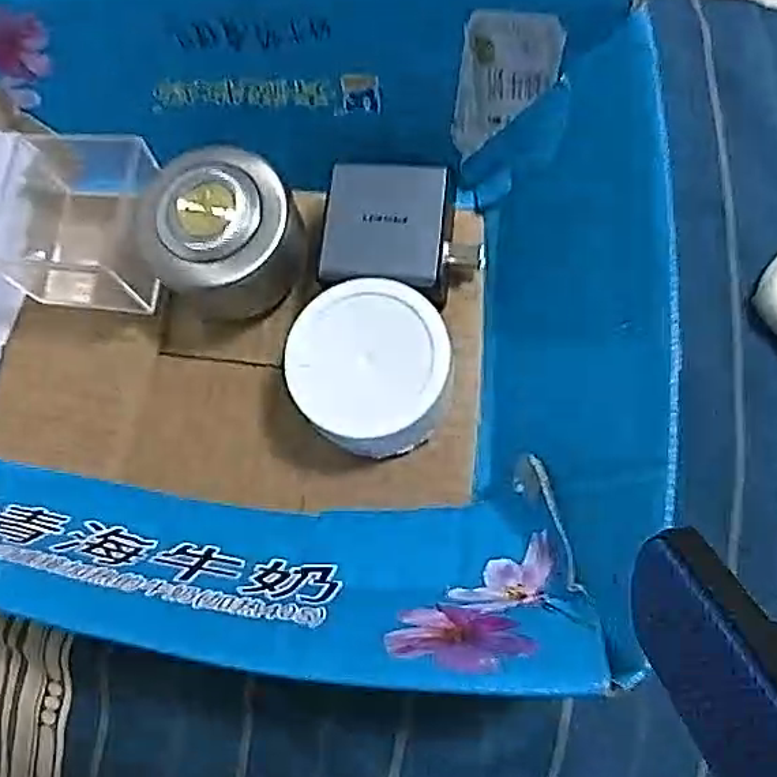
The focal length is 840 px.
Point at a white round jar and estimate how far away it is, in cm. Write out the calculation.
Position in the image: (368, 370)
Edges: (281, 369), (453, 369)
Size in the image = 453 − 281 = 172 px
Real size ≈ 7.0 cm
Distance = focal length × real size / size in the image = 840 × 7.0 / 172 = 34.2 cm
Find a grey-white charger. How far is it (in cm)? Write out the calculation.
Position in the image: (382, 220)
Edges: (323, 221), (446, 233)
Size in the image = √((446 − 323)² + (233 − 221)²) = 124 px
Real size ≈ 5.4 cm
Distance = focal length × real size / size in the image = 840 × 5.4 / 124 = 36.6 cm
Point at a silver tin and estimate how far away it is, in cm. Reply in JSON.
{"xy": [214, 233], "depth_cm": 36.1}
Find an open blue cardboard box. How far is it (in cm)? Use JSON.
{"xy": [153, 567], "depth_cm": 30.7}
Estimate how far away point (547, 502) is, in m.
0.296
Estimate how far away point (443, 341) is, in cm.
33.4
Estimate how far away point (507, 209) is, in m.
0.375
